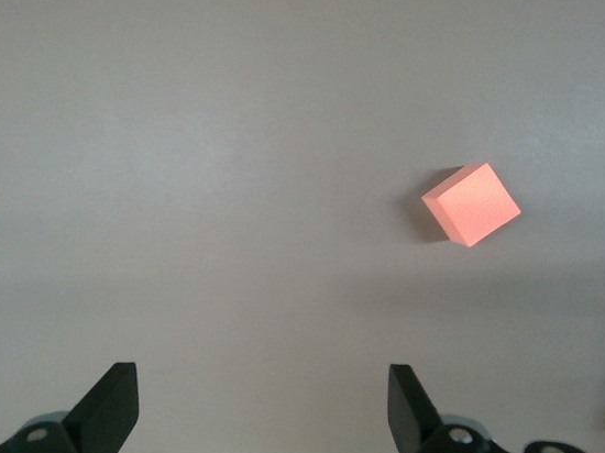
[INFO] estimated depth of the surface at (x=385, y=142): 484 mm
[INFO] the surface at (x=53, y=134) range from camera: 498 mm
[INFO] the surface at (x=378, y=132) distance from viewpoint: 483 mm
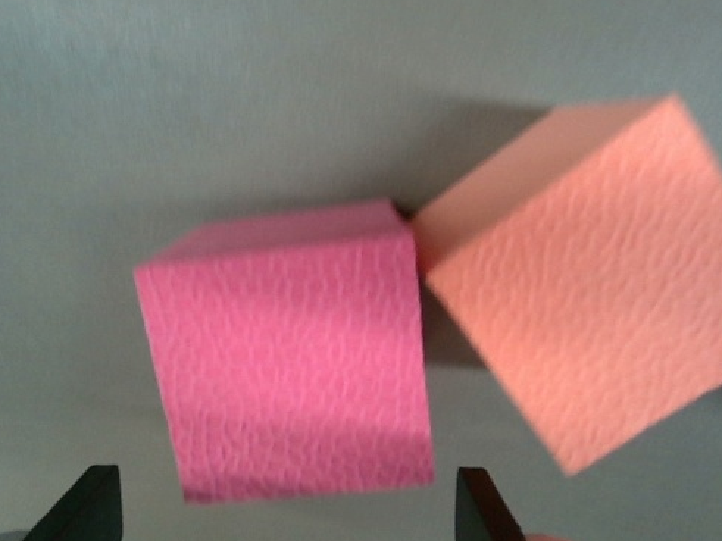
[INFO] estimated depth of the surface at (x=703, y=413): 199 mm
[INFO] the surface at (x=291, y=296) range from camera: 121 mm
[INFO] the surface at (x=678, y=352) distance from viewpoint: 126 mm
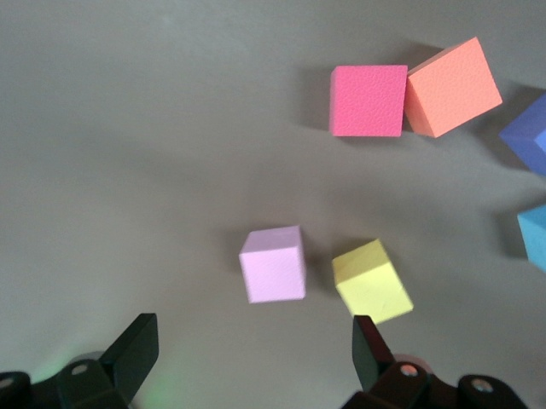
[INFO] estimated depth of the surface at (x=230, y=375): 474 mm
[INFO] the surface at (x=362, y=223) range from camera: 388 mm
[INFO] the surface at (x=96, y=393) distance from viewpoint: 89 mm
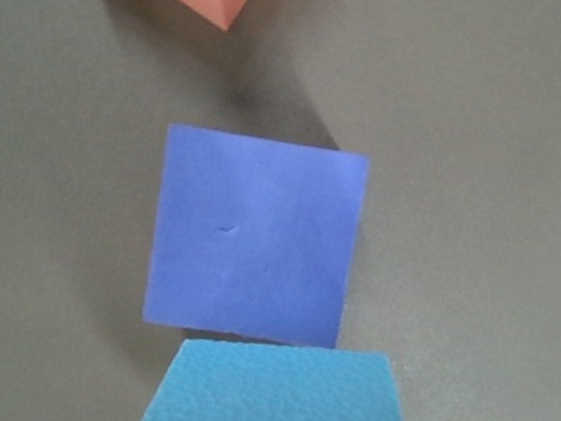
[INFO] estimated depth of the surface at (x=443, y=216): 248 mm
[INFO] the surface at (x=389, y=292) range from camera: 250 mm
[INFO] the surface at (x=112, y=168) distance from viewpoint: 241 mm
